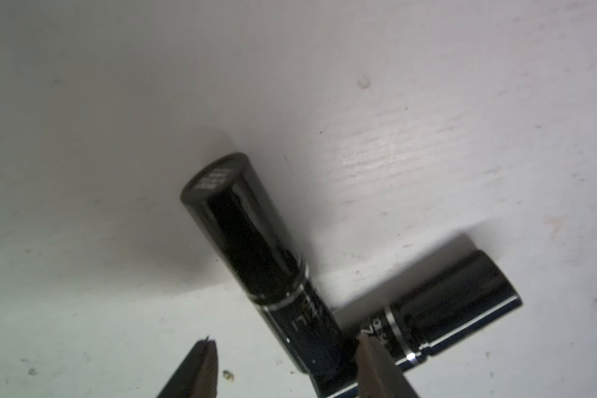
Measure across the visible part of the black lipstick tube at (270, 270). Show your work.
Real span ≈ 1.8 cm
Opposite edges: (244, 289), (298, 252)
Span in pixels = sqrt((298 - 244)^2 + (289 - 252)^2) = 65 px
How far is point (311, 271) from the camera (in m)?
0.115
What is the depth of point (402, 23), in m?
0.082
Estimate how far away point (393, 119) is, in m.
0.093
